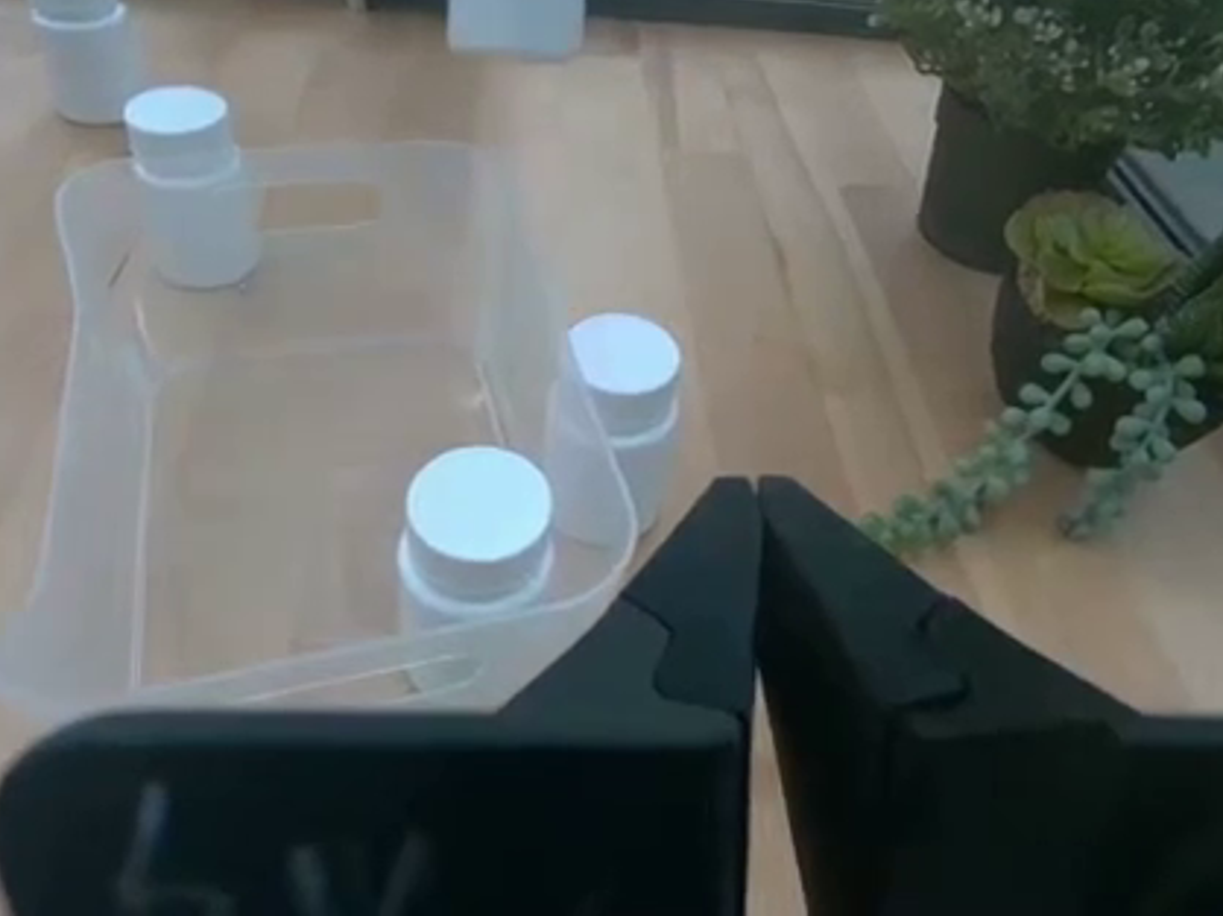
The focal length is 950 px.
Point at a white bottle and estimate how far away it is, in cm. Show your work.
Pixel: (80, 13)
Opposite edges: (45, 46), (129, 23)
Span in the image = sqrt((129 - 45)^2 + (46 - 23)^2) = 87 px
Actual span ≈ 3.8 cm
Depth = focal length * actual span / span in the image = 950 * 3.8 / 87 = 41.5 cm
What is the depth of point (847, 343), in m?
0.414
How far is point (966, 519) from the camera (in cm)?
33.8
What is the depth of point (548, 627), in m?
0.211
